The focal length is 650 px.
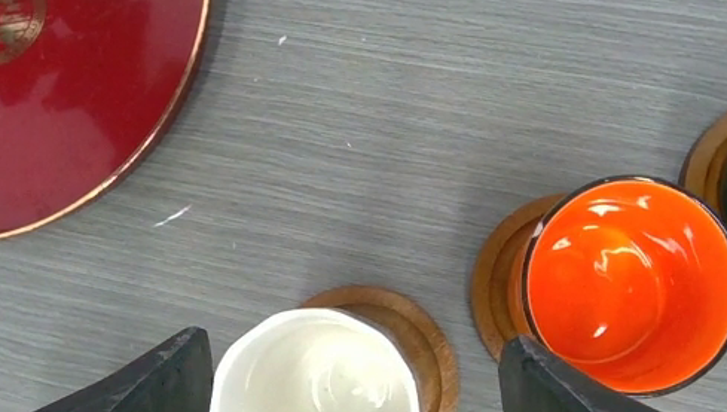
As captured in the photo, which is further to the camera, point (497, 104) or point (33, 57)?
point (33, 57)

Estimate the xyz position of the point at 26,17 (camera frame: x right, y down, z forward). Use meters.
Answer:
(-0.212, -0.118, 0.415)

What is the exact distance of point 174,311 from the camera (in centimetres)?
37.5

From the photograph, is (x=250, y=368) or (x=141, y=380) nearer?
(x=141, y=380)

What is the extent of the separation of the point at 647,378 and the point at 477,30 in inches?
8.44

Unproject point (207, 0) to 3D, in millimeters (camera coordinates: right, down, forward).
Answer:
(-89, -116, 379)

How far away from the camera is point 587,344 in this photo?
32.9cm

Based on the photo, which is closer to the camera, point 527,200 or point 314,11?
point 527,200

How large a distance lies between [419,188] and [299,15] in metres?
0.128

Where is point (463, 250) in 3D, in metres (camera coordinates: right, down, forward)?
(0.056, 0.025, 0.359)

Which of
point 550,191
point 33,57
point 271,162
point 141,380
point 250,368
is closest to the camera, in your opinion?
point 141,380

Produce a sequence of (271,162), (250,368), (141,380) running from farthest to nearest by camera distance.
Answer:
(271,162), (250,368), (141,380)

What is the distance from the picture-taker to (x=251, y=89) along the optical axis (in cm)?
39.2

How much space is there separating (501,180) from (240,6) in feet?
0.621

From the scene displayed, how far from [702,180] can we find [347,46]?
210 millimetres

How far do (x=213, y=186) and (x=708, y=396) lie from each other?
0.299m

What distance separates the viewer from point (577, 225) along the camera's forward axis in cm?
32.0

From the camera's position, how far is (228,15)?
0.402 meters

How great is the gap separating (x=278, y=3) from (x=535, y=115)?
0.546 feet

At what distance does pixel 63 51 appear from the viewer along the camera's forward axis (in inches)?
16.04

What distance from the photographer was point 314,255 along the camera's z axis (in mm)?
370

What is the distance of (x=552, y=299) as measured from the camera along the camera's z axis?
13.23 inches

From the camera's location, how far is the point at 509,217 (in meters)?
0.348
